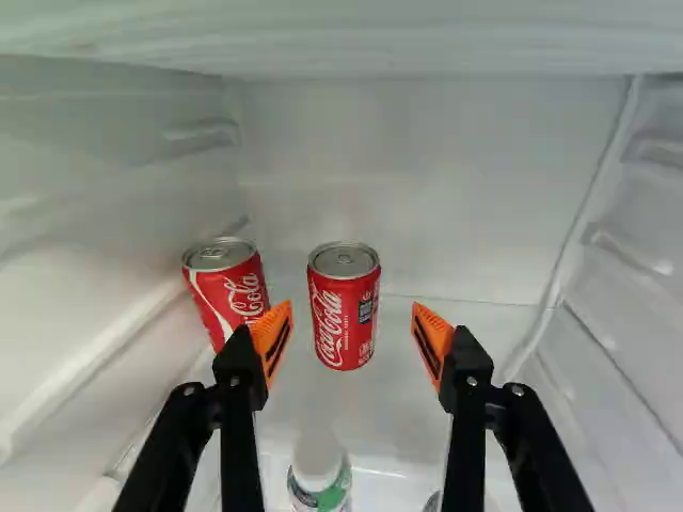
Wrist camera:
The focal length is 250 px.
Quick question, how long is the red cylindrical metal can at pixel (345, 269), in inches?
4.4 inches
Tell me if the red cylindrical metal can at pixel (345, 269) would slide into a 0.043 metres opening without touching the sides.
no
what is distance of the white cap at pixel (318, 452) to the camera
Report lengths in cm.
20.4 centimetres
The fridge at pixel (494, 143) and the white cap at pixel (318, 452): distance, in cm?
31.4 centimetres
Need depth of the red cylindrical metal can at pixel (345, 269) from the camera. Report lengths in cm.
19.0 centimetres
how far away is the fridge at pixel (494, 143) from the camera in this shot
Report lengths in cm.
23.8 centimetres
